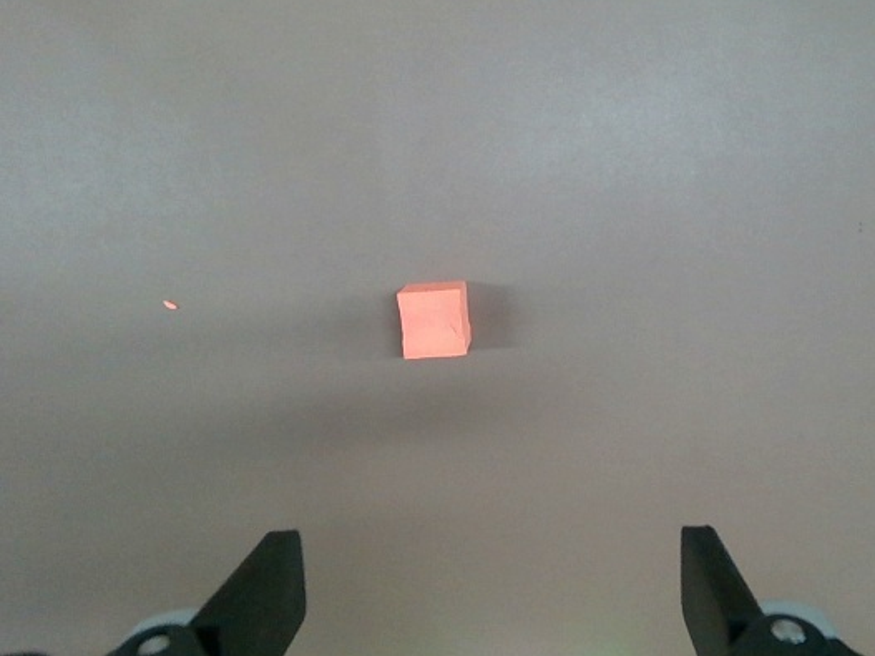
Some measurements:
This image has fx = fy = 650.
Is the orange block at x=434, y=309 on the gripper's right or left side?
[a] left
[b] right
a
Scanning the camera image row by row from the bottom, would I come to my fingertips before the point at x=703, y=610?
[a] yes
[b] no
b
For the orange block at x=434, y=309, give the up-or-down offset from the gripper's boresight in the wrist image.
up: 4 millimeters
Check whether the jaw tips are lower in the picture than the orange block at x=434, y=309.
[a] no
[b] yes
b
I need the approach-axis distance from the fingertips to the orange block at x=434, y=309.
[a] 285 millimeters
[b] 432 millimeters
b
